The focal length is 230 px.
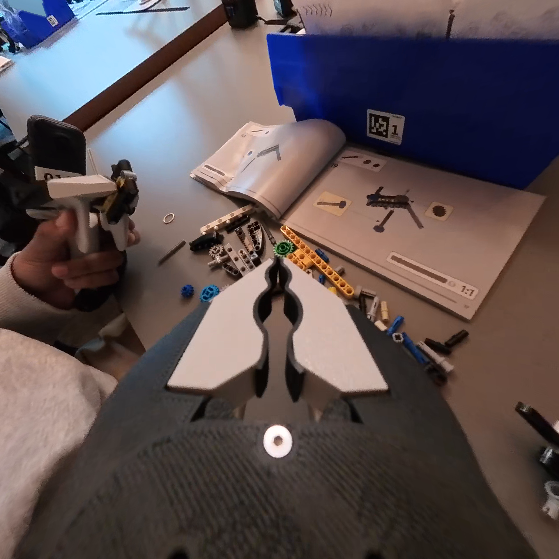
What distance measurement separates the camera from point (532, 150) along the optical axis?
0.171m

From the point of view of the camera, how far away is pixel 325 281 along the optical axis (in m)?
0.213

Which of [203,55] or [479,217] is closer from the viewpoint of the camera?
[479,217]

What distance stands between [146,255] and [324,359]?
0.294 m

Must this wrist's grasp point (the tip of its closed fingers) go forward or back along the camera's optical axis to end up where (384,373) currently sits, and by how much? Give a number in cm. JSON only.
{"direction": "back", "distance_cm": 8.5}

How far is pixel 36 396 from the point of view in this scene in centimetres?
16.9

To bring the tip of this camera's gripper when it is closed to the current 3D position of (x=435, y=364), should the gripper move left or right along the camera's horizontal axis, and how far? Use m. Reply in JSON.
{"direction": "right", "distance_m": 0.105}

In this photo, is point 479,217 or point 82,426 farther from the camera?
point 479,217

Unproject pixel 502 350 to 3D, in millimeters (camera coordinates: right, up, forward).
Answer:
(148, -47, 156)

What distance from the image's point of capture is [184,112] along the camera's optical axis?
0.445 meters

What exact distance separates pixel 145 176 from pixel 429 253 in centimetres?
41.7

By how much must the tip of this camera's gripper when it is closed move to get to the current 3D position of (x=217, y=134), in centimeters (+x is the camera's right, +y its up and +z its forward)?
(-9.9, 21.9, 22.5)

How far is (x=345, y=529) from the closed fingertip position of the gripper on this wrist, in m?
0.127

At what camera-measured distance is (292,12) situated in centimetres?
50.9

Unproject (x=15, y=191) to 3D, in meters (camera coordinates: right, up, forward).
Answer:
(-0.222, 0.074, 0.197)

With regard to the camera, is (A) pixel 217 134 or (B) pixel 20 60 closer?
(A) pixel 217 134

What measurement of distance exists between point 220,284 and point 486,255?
0.231 m

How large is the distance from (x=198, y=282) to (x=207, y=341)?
188 mm

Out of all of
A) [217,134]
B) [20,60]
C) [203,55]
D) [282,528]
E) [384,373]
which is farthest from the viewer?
[20,60]

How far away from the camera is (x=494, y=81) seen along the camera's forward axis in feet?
0.504

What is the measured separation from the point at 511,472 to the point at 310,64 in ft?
1.165

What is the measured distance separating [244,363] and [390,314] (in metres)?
0.151

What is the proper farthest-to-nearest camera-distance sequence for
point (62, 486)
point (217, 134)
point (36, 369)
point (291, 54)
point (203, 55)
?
point (203, 55)
point (217, 134)
point (291, 54)
point (36, 369)
point (62, 486)

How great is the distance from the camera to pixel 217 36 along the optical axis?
0.583 meters

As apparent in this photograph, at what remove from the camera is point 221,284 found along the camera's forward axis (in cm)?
24.4

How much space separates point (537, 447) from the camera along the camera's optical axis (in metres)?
0.132

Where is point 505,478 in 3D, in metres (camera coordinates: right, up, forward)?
(0.126, -0.111, 0.130)
